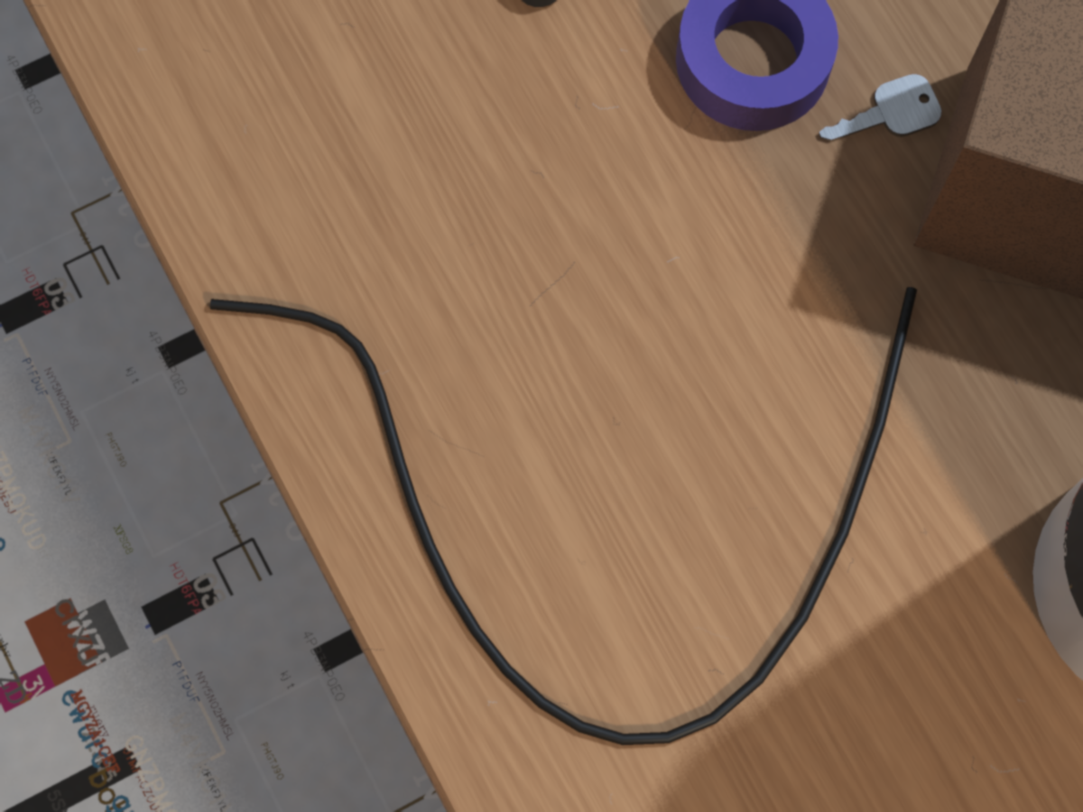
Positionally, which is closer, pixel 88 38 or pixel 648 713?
pixel 648 713

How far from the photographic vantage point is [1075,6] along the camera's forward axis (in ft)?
2.157

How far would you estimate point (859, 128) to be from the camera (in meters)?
0.735

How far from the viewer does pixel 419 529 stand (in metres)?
0.687

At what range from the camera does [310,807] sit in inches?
50.28

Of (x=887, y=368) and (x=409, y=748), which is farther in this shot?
(x=409, y=748)

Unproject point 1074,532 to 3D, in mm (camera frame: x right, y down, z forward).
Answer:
(166, 40, 639)

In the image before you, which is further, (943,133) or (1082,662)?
(943,133)

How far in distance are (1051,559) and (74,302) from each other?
86.3 cm

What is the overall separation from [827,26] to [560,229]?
12.0cm

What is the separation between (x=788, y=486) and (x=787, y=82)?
144mm

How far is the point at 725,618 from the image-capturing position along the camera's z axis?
2.243 feet

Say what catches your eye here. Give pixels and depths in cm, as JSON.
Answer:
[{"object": "key", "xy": [893, 110], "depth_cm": 73.6}]

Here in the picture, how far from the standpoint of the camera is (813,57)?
724 millimetres

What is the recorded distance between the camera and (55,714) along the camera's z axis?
129.2 centimetres

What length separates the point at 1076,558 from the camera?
63.6 centimetres

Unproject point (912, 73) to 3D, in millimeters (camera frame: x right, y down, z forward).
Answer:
(135, -121, 744)

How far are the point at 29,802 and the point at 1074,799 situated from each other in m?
0.792
